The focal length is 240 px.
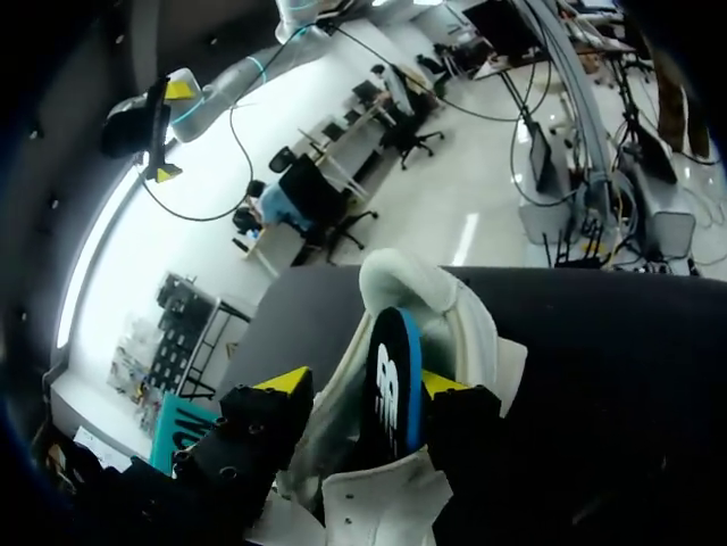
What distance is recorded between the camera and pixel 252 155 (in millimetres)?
2546

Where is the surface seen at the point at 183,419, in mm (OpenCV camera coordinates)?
(-310, 240, 270)

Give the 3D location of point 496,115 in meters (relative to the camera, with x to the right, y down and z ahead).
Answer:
(1.428, -1.759, 1.842)

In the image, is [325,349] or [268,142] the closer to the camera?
[325,349]

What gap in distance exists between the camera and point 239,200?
2.522 meters

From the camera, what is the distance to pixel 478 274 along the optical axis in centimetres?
20.6

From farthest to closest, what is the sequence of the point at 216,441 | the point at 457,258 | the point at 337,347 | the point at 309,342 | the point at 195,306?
the point at 195,306
the point at 457,258
the point at 309,342
the point at 337,347
the point at 216,441

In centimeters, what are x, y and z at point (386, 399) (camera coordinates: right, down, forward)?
(1.0, 5.6, 10.1)

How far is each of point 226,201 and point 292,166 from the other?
1.304 meters

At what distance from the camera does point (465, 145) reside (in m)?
1.949

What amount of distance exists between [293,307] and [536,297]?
1.417ft

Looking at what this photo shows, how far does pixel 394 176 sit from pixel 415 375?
284.6cm

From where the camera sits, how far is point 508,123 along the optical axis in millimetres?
1637

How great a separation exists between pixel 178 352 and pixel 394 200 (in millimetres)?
2732

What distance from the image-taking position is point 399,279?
12.2 cm

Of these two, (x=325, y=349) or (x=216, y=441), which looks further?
(x=325, y=349)

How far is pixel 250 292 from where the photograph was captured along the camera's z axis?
8.742ft

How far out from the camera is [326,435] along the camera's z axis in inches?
4.76

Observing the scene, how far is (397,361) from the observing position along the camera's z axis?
9.8cm

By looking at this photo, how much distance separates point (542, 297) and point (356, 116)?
146.96 inches

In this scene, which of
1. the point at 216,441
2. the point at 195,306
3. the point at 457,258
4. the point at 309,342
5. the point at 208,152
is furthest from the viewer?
the point at 208,152

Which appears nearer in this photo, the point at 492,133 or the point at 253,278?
the point at 492,133

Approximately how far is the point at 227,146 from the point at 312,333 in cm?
314.5
